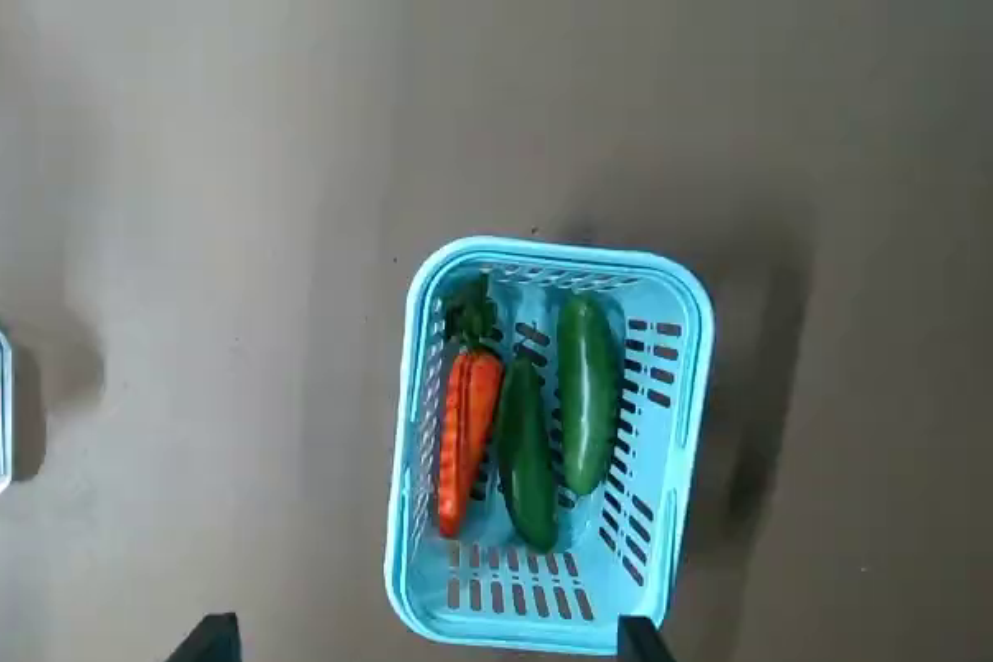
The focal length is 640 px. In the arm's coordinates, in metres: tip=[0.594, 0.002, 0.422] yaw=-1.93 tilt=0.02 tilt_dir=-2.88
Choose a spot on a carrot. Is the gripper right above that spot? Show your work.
Carrot: pixel (466, 437)
Where the gripper would land: (453, 403)
Error right in the picture ≈ 0.011 m
Error up in the picture ≈ -0.030 m
Picture right, in the arm's axes = (cos(yaw), sin(yaw)) = (cos(-1.93), sin(-1.93)) = (-0.352, -0.936)
Picture up, in the arm's axes = (-sin(yaw), cos(yaw)) = (0.936, -0.352)
Move = error right * picture right + error up * picture up = 0.011 * (-0.352, -0.936) + (-0.030) * (0.936, -0.352) = (-0.032, 0.000) m
Target = tip + move = (0.594, 0.002) + (-0.032, 0.000) = (0.562, 0.002) m
Distance to move = sqrt((-0.032)^2 + 0.000^2) = 0.032 m
Lined up (within 0.02 m)? 0.032 >= 0.02, so no
